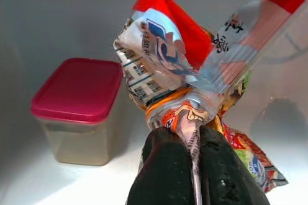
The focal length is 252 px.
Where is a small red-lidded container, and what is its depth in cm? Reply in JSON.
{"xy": [82, 109], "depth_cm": 19.1}
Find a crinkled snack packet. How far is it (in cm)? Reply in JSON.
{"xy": [181, 57], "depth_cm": 8.8}
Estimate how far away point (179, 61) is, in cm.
8.8
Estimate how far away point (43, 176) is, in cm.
21.3
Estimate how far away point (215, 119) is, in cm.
9.4
